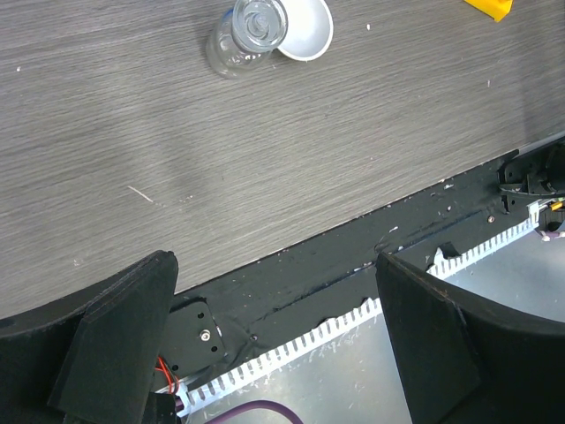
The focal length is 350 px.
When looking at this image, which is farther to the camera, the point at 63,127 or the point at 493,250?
the point at 493,250

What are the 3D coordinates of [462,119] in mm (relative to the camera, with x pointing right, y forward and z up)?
(220, 423, 116)

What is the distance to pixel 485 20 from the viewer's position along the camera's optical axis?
16.11 inches

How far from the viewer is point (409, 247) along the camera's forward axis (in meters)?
0.423

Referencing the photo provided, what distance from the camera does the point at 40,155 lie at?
270 mm

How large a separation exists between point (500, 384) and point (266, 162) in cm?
29.2

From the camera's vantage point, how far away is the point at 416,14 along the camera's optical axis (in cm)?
37.2

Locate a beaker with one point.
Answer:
[238,40]

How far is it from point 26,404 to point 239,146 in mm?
282

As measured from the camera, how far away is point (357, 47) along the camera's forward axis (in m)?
0.354

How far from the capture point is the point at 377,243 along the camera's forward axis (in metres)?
0.407

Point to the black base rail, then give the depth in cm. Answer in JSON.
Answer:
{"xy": [353, 264], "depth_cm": 39.9}

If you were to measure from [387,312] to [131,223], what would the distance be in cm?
24.5

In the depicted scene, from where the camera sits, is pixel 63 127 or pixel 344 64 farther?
pixel 344 64

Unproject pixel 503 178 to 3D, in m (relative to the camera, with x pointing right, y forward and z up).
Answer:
(0.295, 0.460, 0.047)

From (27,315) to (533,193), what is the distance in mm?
572

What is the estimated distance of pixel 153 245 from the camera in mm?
314

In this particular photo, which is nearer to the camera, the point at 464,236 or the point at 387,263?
the point at 387,263

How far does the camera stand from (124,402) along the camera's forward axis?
99mm
